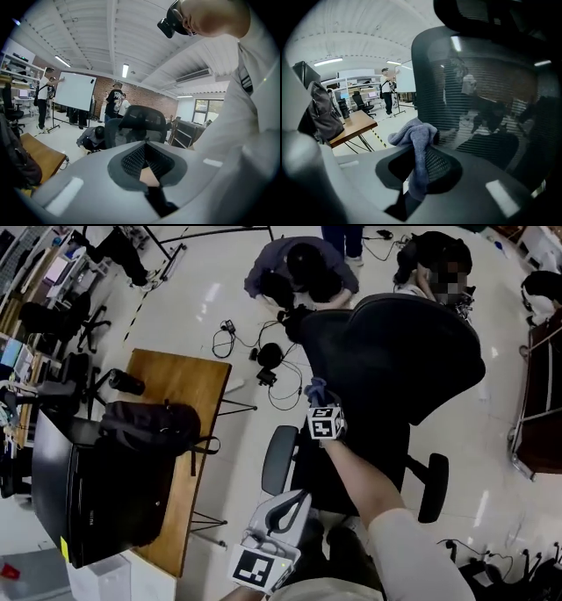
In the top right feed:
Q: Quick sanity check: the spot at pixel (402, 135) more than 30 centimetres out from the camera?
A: No
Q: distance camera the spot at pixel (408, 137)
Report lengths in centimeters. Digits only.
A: 10.5
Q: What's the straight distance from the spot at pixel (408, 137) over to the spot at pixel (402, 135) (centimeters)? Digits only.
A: 1.2
